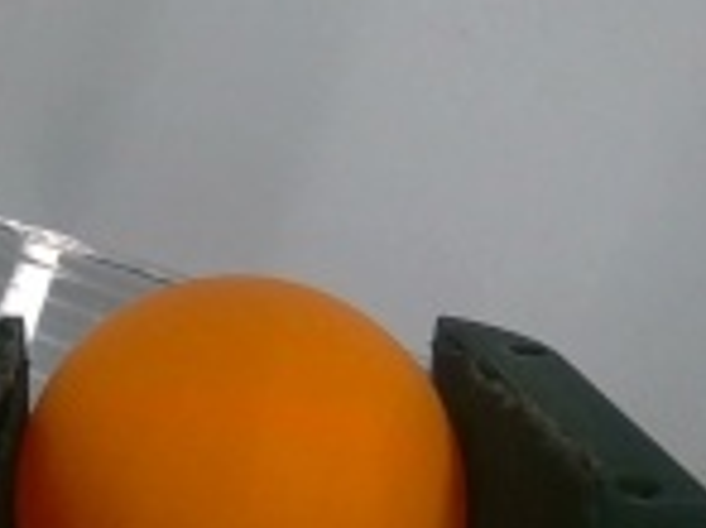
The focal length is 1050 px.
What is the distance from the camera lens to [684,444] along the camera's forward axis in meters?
0.27

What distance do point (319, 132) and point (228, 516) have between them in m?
0.22

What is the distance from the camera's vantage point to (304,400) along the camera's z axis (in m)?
0.08

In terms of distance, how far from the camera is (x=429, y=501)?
0.08 metres

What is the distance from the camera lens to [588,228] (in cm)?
27.8

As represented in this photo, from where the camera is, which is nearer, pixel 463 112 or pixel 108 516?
pixel 108 516

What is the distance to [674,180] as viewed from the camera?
279 mm

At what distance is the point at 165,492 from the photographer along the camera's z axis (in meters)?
0.07

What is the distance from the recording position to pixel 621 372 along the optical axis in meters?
0.27

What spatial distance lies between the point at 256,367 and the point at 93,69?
23.0 cm

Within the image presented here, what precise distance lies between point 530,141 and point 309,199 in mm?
57

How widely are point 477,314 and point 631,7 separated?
0.280 feet

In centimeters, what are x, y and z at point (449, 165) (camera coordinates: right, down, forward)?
(2.3, -2.5, 28.1)

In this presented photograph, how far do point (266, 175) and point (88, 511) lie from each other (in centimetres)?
21.4

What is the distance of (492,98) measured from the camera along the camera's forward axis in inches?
11.14

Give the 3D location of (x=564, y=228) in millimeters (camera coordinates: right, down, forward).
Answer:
(51, -8, 278)

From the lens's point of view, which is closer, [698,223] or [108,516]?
[108,516]

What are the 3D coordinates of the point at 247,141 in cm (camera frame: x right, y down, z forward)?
(-2.9, -3.3, 28.4)

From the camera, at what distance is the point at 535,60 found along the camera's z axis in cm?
28.4

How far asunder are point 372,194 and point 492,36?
50mm
